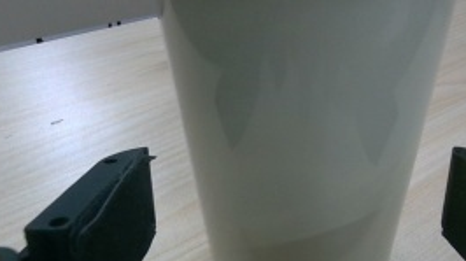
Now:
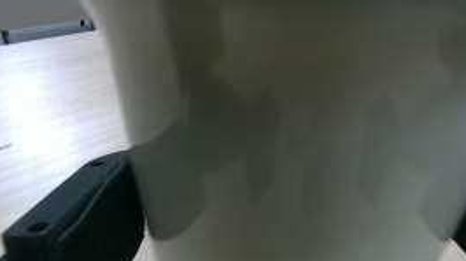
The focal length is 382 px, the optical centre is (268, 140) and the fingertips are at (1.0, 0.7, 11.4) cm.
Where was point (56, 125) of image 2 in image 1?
[99, 102]
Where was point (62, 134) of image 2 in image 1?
[104, 109]
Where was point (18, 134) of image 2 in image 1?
[67, 111]
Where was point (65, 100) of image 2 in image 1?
[105, 83]
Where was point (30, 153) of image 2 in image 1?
[80, 125]
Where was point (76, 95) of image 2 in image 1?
[114, 78]
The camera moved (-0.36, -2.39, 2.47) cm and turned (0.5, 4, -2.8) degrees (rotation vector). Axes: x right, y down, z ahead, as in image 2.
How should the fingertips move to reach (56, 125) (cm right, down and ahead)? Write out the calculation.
Same point in image 1: (99, 102)
Lens distortion: small
Without the rotation = (99, 102) rotated by (-0.5, -4, 2.8) degrees = (68, 95)
Shift in y = 95 − 125 = -30 px
Pixels from centre = 95 − 140 = -45 px
Depth = (focal length × move down − pixels from centre × move ahead) ÷ shift = (382 × (-2.39) − (-45) × 2.47) ÷ (-30) = (-912.98 − (-111.15)) ÷ (-30) = -801.83 ÷ (-30) = 26.7 cm
Right of the camera = (x − centre x) × depth ÷ focal length = (56 − 268) × 26.7 ÷ 382 = -14.8 cm
Down from the camera = (y − centre y) × depth ÷ focal length = (125 − 140) × 26.7 ÷ 382 = -1.0 cm
From the fingertips = (right, down, depth) − fingertips = (-14.8, -1.0, 26.7) − (1.0, 0.7, 11.4) = (-15.8, -1.7, 15.3) cm
Between the fingers? no
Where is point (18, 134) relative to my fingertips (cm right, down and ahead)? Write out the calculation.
Same point in image 1: (67, 111)
Lens distortion: small
Without the rotation = (67, 111) rotated by (-0.5, -4, 2.8) degrees = (33, 102)
Shift in y = 102 − 134 = -32 px
Pixels from centre = 102 − 140 = -38 px
Depth = (focal length × move down − pixels from centre × move ahead) ÷ shift = (382 × (-2.39) − (-38) × 2.47) ÷ (-32) = (-912.98 − (-93.86)) ÷ (-32) = -819.12 ÷ (-32) = 25.6 cm
Right of the camera = (x − centre x) × depth ÷ focal length = (18 − 268) × 25.6 ÷ 382 = -16.8 cm
Down from the camera = (y − centre y) × depth ÷ focal length = (134 − 140) × 25.6 ÷ 382 = -0.4 cm
From the fingertips = (right, down, depth) − fingertips = (-16.8, -0.4, 25.6) − (1.0, 0.7, 11.4) = (-17.8, -1.1, 14.2) cm
Between the fingers? no
